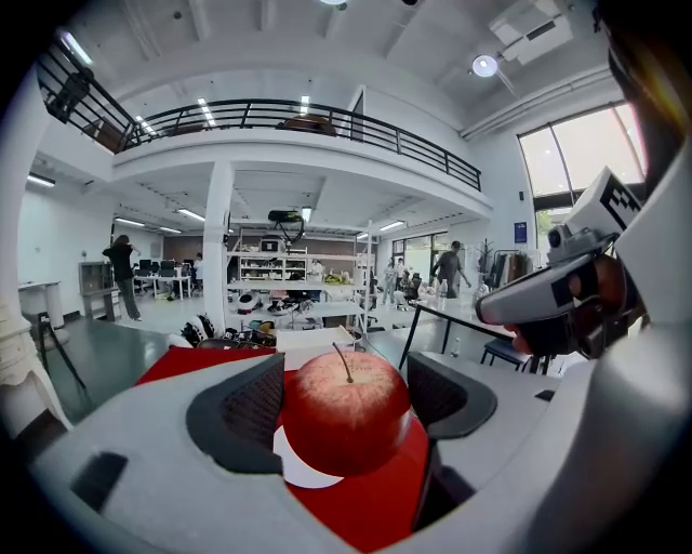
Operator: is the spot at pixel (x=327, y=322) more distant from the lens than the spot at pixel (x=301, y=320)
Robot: yes
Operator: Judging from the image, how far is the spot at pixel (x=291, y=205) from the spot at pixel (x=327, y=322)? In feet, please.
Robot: That's roughly 10.6 ft.
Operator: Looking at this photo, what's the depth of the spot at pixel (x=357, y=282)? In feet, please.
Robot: 8.3 ft.
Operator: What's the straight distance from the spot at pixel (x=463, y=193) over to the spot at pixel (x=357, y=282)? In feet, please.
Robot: approx 9.6 ft
